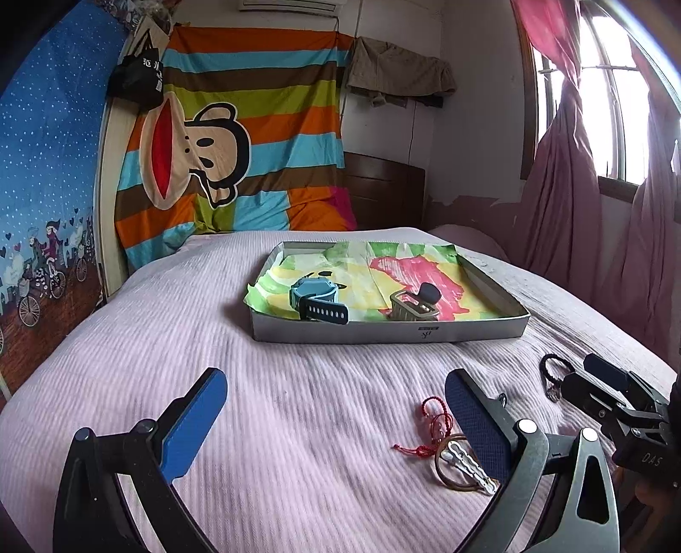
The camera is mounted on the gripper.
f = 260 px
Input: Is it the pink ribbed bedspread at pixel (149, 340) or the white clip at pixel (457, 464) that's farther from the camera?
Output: The pink ribbed bedspread.
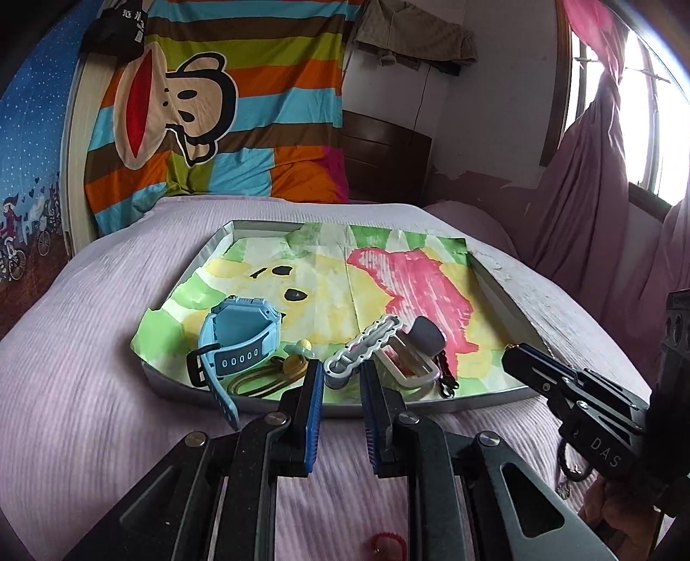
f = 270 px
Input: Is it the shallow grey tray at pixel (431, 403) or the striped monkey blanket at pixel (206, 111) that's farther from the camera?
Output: The striped monkey blanket.
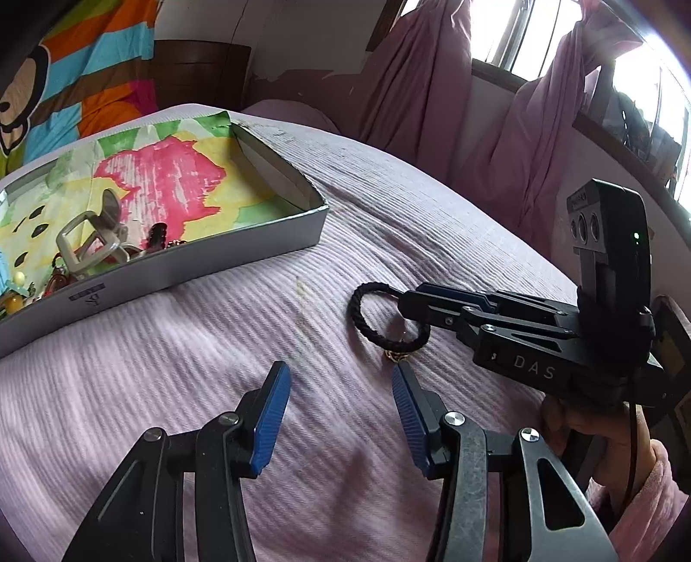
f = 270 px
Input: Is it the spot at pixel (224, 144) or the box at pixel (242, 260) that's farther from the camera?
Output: The spot at pixel (224, 144).
